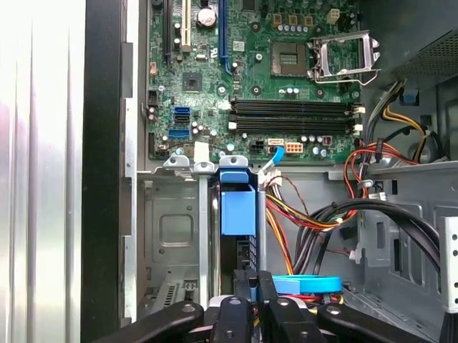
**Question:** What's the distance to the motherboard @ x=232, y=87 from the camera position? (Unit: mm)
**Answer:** 319 mm

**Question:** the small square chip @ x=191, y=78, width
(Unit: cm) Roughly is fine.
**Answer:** 2 cm

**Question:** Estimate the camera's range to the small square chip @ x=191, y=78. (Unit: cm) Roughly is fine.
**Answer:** 31 cm

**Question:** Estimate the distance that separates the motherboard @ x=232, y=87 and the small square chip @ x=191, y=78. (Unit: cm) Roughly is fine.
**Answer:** 5 cm

